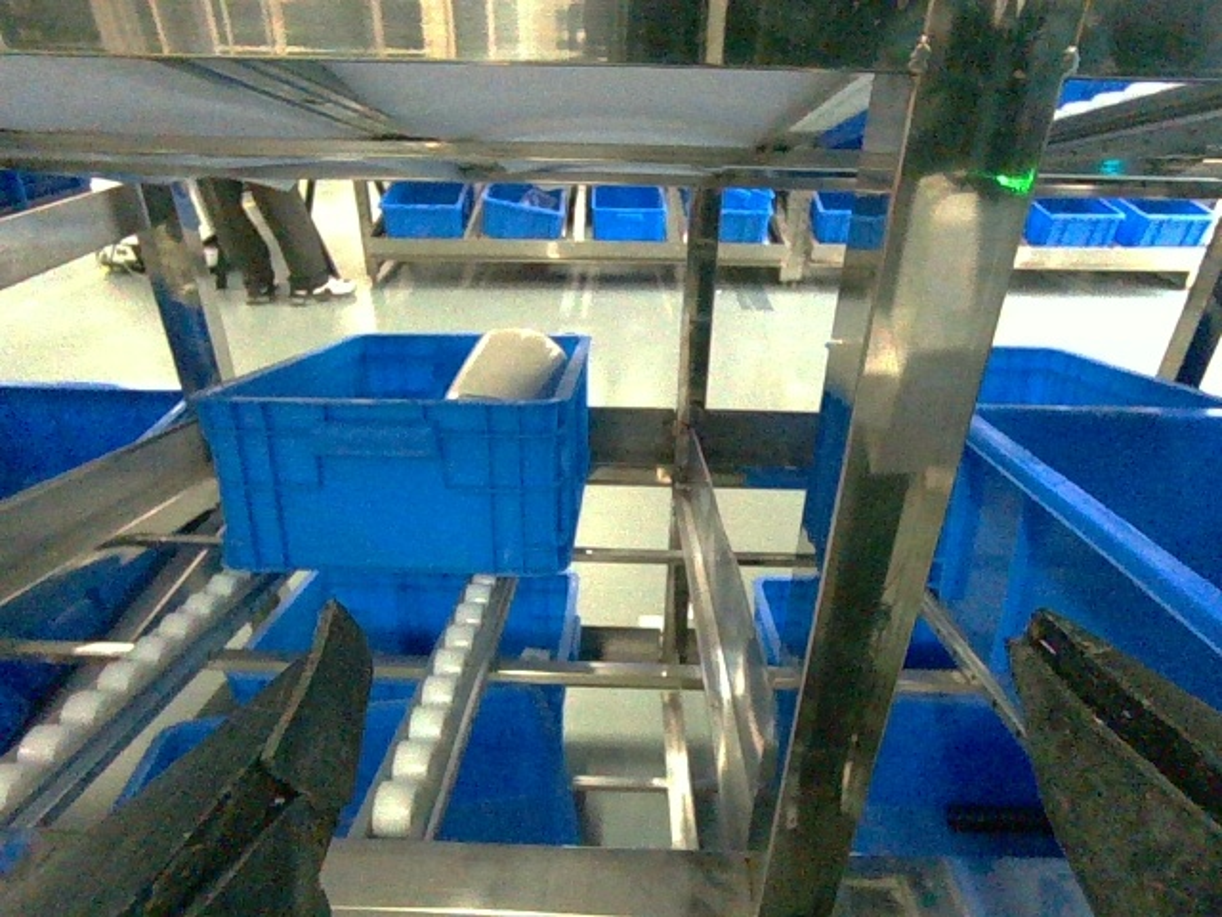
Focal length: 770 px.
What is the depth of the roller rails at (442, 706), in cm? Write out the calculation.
Real span ≈ 4.3 cm
Edge pixels: (414, 695), (471, 719)
Span in the image = √((471 - 414)² + (719 - 695)²) = 62 px
Distance = focal length · real span / span in the image = 770 · 4.3 / 62 = 53.4 cm
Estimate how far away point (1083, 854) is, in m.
0.085
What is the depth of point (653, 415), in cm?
107.3
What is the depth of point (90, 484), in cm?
83.0
